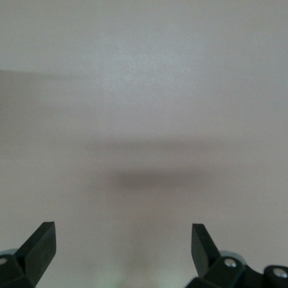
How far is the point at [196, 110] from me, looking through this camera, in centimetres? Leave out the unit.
55.6
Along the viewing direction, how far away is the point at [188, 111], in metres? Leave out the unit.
0.557
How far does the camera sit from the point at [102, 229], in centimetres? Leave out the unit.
61.4
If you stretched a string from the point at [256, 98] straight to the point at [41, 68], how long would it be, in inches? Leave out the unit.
20.3
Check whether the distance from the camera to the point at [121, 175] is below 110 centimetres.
Yes.
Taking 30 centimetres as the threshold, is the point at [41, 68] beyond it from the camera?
Yes.
